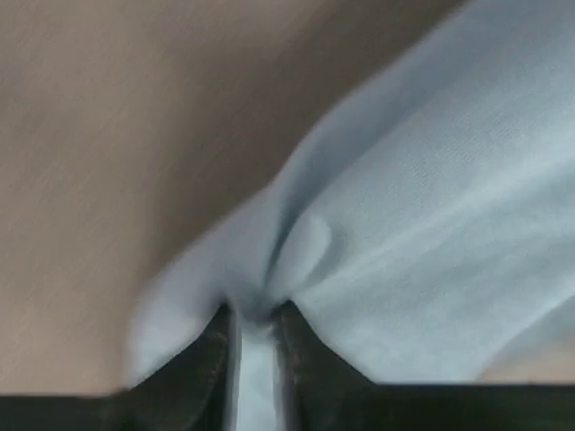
1. Work out which of pixel (188, 355) and pixel (241, 14) is closer to the camera.
pixel (188, 355)
2. Compare the depth of pixel (525, 70) and pixel (378, 309); which is closer to the camera?
pixel (525, 70)
3. Checking: how far is pixel (148, 357) from my camera right now (cm)? Write numbers in words.
twenty-five centimetres
4. Pixel (125, 265) is how far from the camera (cm)? Write numbers in words.
twenty-four centimetres
5. How far is pixel (206, 399) from where the picture was taken (cm)? Write numbers in words.
eight centimetres
6. Give an estimate of the distance between pixel (148, 357) and pixel (525, 70). Measure in cm. Write numbers in words.
twenty centimetres
